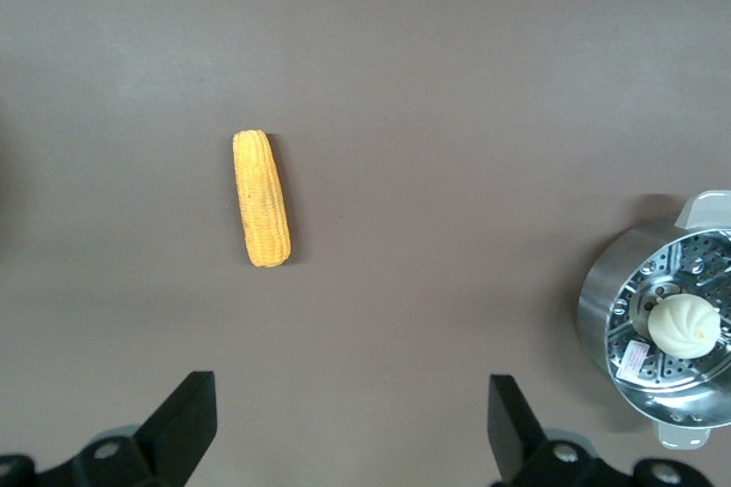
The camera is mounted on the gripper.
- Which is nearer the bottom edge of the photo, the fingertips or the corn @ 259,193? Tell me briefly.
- The fingertips are nearer the bottom of the photo than the corn @ 259,193.
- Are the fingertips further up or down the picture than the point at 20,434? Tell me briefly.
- In the picture, the fingertips appear further up.
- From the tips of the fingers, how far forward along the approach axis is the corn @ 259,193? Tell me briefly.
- 13.9 inches forward.
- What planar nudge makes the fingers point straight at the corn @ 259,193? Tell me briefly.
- 4.9 inches left and 1.7 inches up, then it's aligned.
